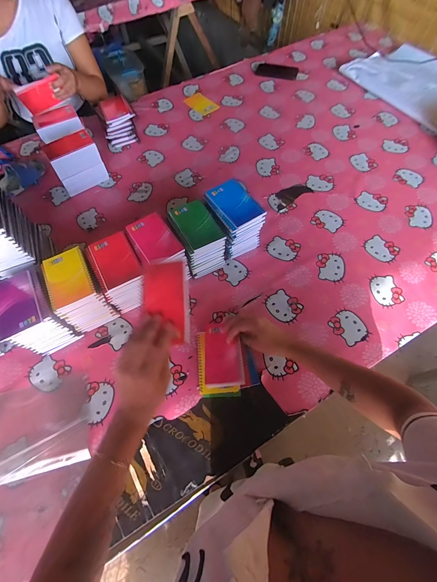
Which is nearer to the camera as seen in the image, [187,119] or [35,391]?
[35,391]

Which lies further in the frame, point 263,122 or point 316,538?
point 263,122

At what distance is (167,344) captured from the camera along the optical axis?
391 millimetres

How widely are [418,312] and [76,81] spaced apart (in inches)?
47.87

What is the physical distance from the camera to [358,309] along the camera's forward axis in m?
0.654

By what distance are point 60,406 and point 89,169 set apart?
2.161 feet

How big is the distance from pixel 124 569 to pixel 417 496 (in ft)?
4.909

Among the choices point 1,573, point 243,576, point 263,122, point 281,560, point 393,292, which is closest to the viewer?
point 243,576

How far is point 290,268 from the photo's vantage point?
0.707m

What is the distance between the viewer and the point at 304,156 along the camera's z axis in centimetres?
90.3

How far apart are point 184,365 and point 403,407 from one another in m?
0.410

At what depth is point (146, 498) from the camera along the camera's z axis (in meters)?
0.497

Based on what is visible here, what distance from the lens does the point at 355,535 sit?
0.697ft

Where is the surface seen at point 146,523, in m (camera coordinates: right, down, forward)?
(-0.129, 0.418, 0.482)

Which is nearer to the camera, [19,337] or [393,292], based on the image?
[19,337]

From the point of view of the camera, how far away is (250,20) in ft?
6.160

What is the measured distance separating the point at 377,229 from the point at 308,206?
20.2 cm

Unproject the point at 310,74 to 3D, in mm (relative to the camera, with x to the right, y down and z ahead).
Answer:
(384, -906, 1126)

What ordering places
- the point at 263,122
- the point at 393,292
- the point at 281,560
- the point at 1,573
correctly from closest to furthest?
the point at 281,560 < the point at 1,573 < the point at 393,292 < the point at 263,122

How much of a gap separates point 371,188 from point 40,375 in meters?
1.021

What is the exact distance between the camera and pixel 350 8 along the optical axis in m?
1.424

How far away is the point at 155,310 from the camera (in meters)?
0.420

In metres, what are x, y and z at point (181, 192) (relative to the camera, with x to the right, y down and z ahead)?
(-0.115, -0.308, 0.841)
